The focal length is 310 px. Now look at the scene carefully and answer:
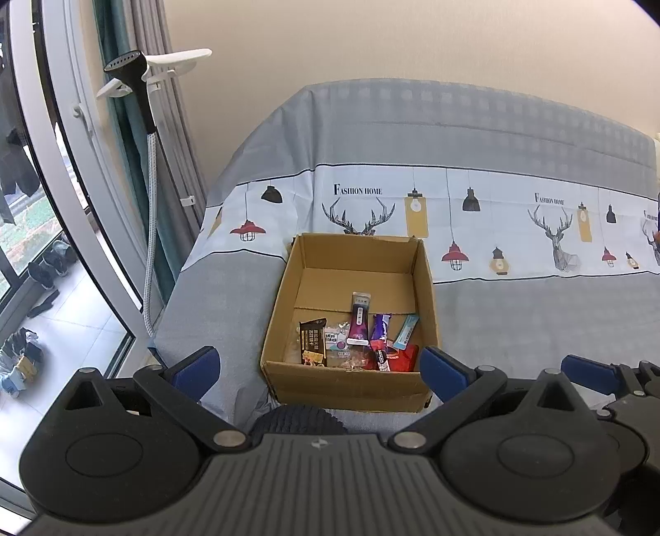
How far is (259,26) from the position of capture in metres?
0.75

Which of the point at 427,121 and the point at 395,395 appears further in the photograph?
the point at 427,121

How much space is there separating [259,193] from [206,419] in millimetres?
781

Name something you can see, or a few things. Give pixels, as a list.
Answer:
- window [37, 230]

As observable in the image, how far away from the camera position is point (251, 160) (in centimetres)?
85.0

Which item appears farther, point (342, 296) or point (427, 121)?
point (427, 121)

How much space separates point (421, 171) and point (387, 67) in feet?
1.27

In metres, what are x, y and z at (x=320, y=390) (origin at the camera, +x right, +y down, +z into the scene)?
(-0.003, 0.191, 0.485)

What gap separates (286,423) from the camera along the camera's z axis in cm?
45.4

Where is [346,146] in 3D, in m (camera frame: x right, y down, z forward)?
(0.066, -0.355, 0.785)

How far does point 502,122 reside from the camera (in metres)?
0.72

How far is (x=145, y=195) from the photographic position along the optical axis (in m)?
0.91

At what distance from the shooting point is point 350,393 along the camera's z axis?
0.48 meters

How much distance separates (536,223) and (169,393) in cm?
97.9

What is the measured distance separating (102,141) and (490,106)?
129.9 centimetres

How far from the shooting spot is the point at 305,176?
81.1 centimetres

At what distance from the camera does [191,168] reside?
3.540 feet

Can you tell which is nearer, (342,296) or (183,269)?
(183,269)
